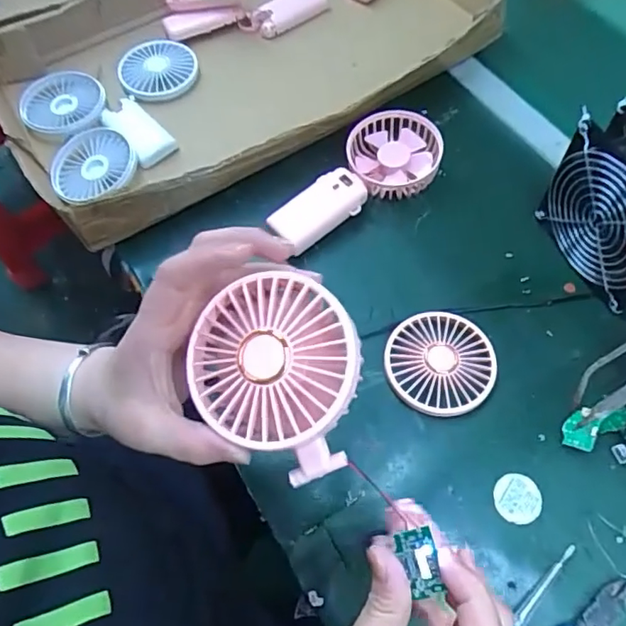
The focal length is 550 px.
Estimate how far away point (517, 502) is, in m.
0.403
